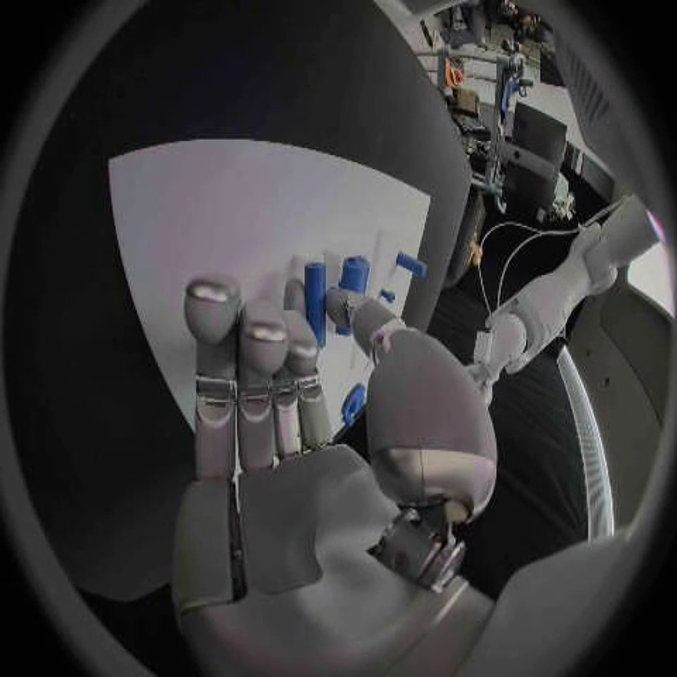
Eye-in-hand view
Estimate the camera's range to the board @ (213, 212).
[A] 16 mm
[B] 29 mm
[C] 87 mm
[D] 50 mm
[C]

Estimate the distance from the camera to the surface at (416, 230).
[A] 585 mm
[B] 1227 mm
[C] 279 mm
[C]

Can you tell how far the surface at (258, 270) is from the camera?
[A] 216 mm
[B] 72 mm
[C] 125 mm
[C]

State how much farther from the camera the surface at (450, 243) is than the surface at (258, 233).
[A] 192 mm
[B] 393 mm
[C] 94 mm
[B]

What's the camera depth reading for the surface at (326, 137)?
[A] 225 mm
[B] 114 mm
[B]

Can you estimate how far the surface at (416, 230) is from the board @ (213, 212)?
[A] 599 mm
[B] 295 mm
[B]

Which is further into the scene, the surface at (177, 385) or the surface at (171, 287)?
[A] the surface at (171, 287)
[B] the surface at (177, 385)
[B]

